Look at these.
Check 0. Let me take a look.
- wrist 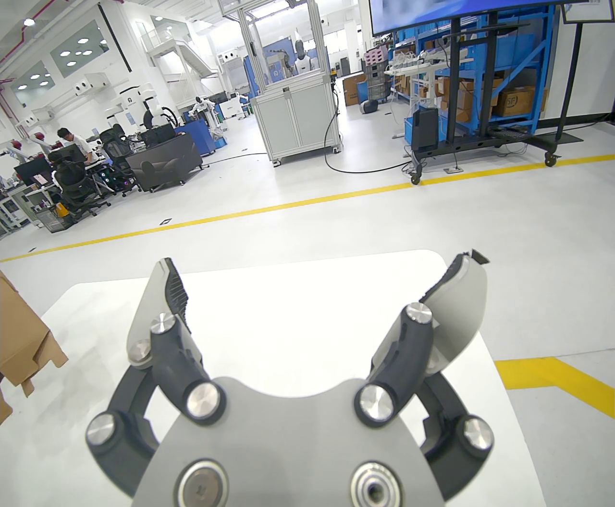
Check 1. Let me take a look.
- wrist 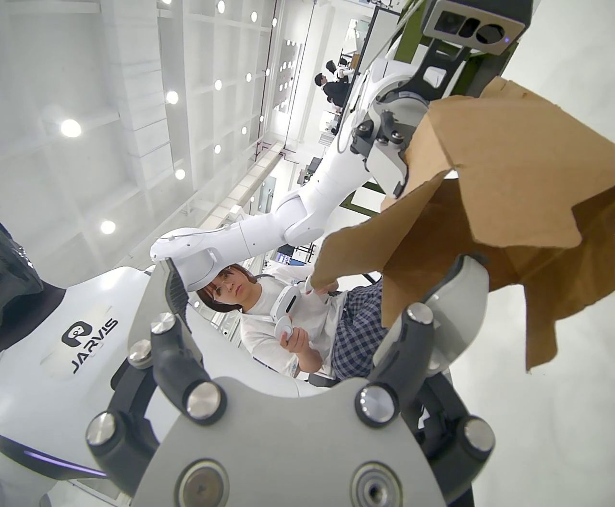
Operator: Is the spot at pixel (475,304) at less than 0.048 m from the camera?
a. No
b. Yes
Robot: a
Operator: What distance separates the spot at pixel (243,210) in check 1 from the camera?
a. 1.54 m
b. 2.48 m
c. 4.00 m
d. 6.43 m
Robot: d
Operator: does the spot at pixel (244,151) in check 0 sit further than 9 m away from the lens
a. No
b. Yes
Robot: a
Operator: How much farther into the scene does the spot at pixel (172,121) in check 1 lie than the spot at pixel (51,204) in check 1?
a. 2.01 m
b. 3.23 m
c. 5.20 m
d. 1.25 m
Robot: d
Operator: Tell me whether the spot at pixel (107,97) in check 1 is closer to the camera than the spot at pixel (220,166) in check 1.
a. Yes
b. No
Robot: a
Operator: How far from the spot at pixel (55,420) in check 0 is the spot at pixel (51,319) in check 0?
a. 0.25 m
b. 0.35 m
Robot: b
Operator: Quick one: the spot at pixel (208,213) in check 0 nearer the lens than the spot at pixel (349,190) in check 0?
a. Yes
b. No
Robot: b
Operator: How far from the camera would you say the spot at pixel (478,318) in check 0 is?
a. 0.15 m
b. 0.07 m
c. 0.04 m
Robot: b
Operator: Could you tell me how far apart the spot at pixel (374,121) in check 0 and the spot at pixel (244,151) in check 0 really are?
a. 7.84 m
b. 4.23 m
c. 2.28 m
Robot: c
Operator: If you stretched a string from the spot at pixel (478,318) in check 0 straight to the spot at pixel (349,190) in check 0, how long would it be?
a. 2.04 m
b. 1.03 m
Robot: a
